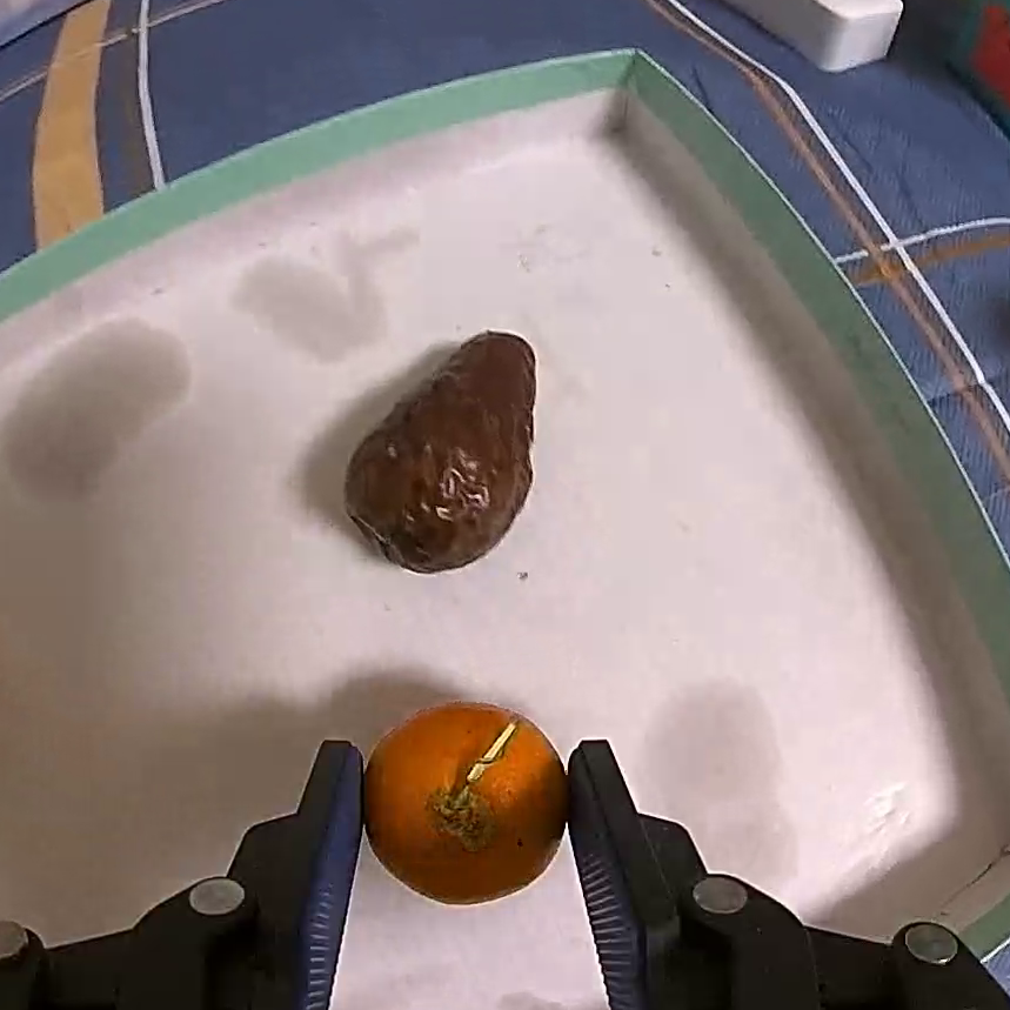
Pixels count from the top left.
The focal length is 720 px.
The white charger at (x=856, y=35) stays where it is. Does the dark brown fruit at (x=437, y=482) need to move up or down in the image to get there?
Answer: up
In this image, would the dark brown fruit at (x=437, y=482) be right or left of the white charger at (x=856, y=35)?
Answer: left
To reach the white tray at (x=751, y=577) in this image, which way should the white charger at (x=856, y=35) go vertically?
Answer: down
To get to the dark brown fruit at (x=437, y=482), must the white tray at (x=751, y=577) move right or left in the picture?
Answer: left
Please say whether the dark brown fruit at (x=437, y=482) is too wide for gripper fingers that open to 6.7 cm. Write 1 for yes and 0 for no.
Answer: 0
